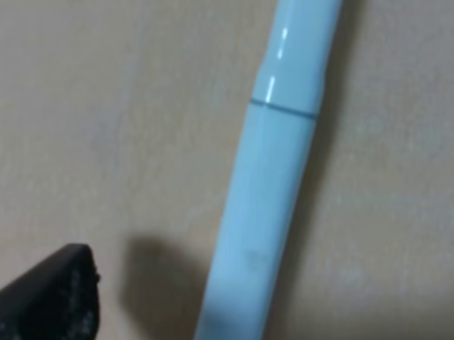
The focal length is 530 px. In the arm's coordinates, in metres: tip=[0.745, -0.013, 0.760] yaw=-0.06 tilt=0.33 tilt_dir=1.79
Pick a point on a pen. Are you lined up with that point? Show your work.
Pen: pixel (271, 162)
Spot straight below the gripper: (299, 272)
Gap right in the image: about -0.006 m
Gap up in the image: about 0.029 m
Image right, in the arm's axes = (cos(yaw), sin(yaw)) = (cos(-0.06), sin(-0.06)) = (0.998, -0.060)
Image up, in the arm's axes = (-sin(yaw), cos(yaw)) = (0.060, 0.998)
Move = gap right * image right + gap up * image up = -0.006 * (0.998, -0.060) + 0.029 * (0.060, 0.998) = (-0.004, 0.029) m
New position = tip + move = (0.745, -0.013) + (-0.004, 0.029) = (0.741, 0.016) m
Distance to move = sqrt((-0.004)^2 + 0.029^2) = 0.029 m
Lined up (within 0.02 m)? 0.029 >= 0.02, so no
